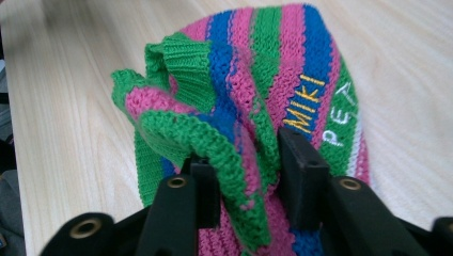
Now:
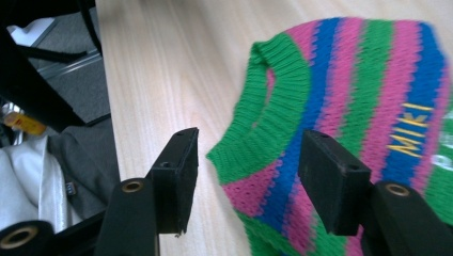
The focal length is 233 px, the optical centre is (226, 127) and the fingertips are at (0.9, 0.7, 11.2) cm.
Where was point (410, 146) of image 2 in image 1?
[304, 122]
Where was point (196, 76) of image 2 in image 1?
[102, 94]
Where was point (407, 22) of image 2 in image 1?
[292, 6]
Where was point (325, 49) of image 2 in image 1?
[219, 44]
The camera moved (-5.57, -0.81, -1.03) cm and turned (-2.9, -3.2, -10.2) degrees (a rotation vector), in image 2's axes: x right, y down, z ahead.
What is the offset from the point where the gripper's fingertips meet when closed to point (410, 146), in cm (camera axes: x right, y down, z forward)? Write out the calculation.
Same point in image 1: (304, 122)
Lens distortion: small
With the camera's turn undone = (304, 122) rotated by (2.9, 3.2, 10.2) degrees = (319, 125)
Parallax in x = 319 - 410 = -91 px
Pixels from centre = 319 - 226 = 93 px
Depth = (focal length * move right - pixels from centre * move ahead) / parallax = (233 * (-5.57) - 93 * (-1.03)) / (-91) = (-1297.81 - (-95.79)) / (-91) = -1202.02 / (-91) = 13.2 cm
Right of the camera ≈ 10.6 cm
Down from the camera ≈ 1.1 cm
From the fingertips = (right, down, depth) - fingertips = (10.6, 1.1, 13.2) - (0.9, 0.7, 11.2) = (9.7, 0.4, 2.0) cm
Would the fingertips close on that exact spot? no
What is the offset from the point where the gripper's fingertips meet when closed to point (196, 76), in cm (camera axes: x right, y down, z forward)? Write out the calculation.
Same point in image 1: (102, 94)
Lens distortion: small
With the camera's turn undone = (102, 94) rotated by (2.9, 3.2, 10.2) degrees = (126, 63)
Parallax in x = 126 - 196 = -70 px
Pixels from centre = 126 - 226 = -100 px
Depth = (focal length * move right - pixels from centre * move ahead) / parallax = (233 * (-5.57) - (-100) * (-1.03)) / (-70) = (-1297.81 - 103) / (-70) = -1400.81 / (-70) = 20.0 cm
Right of the camera = (x - centre x) * depth / focal length = (196 - 226) * 20.0 / 233 = -2.6 cm
Down from the camera = (y - centre y) * depth / focal length = (76 - 127) * 20.0 / 233 = -4.4 cm
From the fingertips = (right, down, depth) - fingertips = (-2.6, -4.4, 20.0) - (0.9, 0.7, 11.2) = (-3.5, -5.1, 8.8) cm
Would the fingertips close on that exact spot? no
